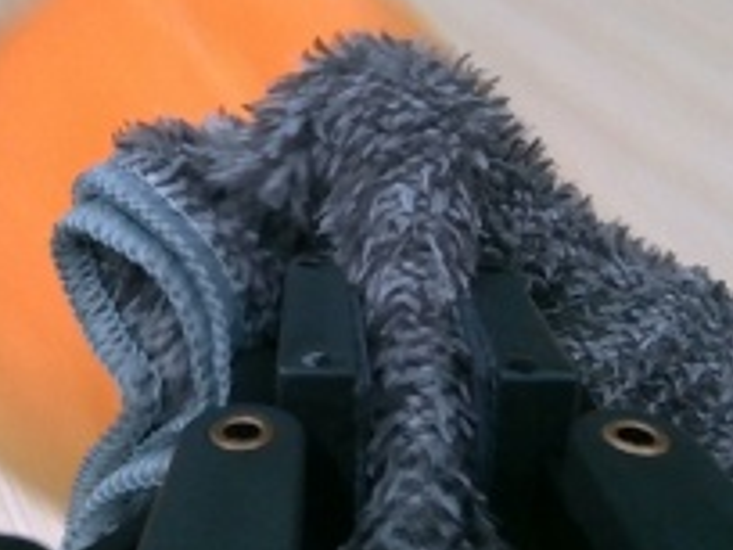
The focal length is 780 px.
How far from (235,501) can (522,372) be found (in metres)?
0.030

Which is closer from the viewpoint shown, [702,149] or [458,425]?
[458,425]

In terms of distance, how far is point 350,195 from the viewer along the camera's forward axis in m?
0.100

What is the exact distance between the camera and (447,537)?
0.247 ft

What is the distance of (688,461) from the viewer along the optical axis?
0.068 m

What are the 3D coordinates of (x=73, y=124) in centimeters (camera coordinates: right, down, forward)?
(-4.7, -2.4, 12.2)

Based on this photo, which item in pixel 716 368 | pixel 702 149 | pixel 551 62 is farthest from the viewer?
pixel 551 62

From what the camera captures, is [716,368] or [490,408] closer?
[490,408]

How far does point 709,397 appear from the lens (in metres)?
0.100

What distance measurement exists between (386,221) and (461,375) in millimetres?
22

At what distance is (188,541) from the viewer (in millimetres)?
58

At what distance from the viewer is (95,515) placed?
0.300ft

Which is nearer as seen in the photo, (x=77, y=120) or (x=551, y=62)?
(x=77, y=120)

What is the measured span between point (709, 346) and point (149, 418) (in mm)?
72

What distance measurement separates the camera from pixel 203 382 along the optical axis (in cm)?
9.3

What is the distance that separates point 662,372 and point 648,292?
0.051 feet

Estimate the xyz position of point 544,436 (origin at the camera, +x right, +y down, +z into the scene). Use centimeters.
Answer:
(1.7, 1.5, 7.7)

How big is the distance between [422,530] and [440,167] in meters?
0.048

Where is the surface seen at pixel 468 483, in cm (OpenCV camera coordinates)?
(1.0, 2.1, 7.9)

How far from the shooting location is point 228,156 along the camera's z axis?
0.106m

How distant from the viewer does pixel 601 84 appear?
0.255 metres

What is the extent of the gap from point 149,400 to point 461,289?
4.1cm

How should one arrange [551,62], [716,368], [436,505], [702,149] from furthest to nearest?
1. [551,62]
2. [702,149]
3. [716,368]
4. [436,505]
